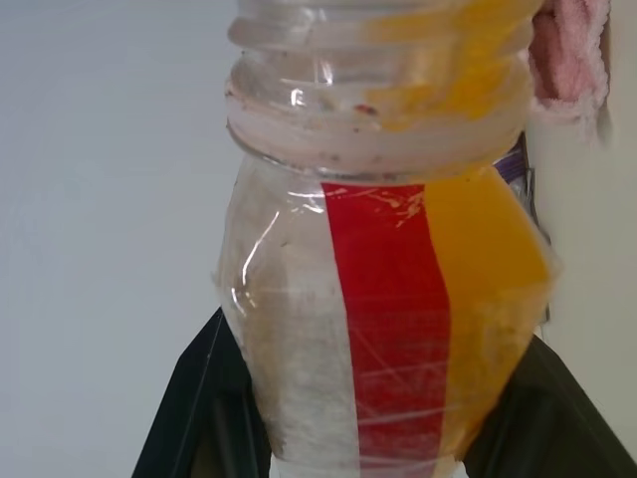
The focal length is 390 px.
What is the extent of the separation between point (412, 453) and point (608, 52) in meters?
0.36

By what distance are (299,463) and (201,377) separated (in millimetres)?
25

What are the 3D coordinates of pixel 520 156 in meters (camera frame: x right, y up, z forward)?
(0.220, 0.094, 0.424)

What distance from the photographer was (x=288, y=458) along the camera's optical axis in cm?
7.1

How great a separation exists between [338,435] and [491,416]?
0.03 m

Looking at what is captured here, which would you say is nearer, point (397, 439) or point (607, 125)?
point (397, 439)

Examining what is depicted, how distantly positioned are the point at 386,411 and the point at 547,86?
1.229 ft

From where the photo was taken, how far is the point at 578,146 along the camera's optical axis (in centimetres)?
33.9

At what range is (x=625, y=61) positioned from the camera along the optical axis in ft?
0.94

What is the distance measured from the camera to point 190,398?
0.06 metres

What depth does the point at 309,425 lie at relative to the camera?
6.6 cm

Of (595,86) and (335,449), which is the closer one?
(335,449)

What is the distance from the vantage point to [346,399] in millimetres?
63

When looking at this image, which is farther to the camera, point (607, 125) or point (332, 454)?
point (607, 125)

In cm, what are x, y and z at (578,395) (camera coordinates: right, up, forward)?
(4.5, -2.6, 6.6)

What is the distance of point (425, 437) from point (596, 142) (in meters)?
0.35

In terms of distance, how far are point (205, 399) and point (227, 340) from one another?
0.01m

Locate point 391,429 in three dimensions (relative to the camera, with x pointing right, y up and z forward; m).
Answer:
(0.012, -0.031, 0.065)

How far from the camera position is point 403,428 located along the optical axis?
65 millimetres

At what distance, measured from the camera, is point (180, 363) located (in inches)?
2.82

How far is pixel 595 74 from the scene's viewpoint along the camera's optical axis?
0.30 meters
